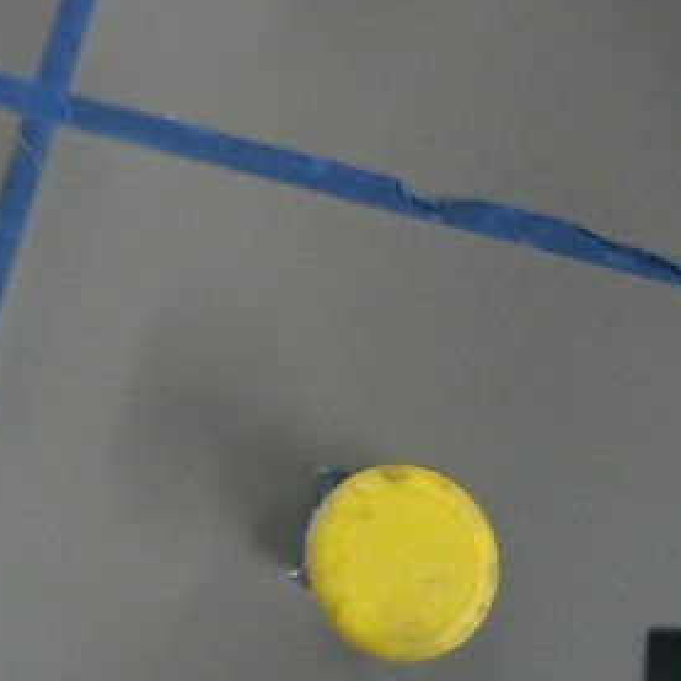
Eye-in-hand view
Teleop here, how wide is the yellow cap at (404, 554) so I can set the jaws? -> Approx. 3.7 centimeters
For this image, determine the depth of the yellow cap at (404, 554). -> Approx. 22.8 centimeters
